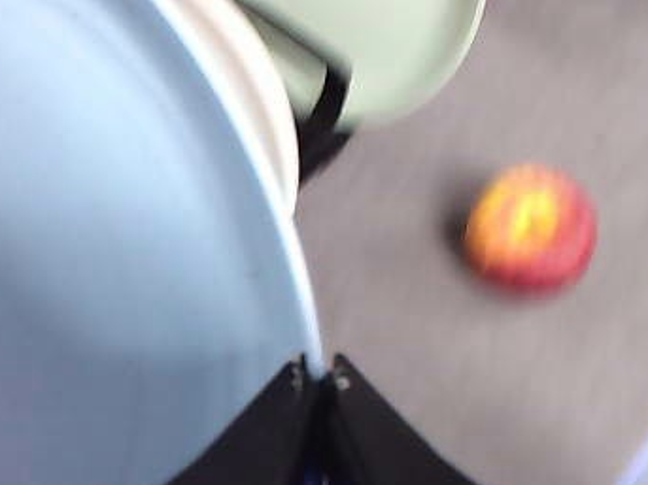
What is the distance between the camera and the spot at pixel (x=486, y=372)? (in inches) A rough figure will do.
Approx. 19 in
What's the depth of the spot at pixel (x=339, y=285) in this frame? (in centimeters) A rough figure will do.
Approx. 49 cm
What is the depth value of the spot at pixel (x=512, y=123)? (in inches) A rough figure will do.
Approx. 21 in
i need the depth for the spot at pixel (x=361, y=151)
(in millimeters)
Approx. 523 mm
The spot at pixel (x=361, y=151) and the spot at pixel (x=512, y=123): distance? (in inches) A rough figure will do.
Approx. 4 in
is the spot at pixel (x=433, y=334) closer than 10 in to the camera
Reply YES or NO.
NO
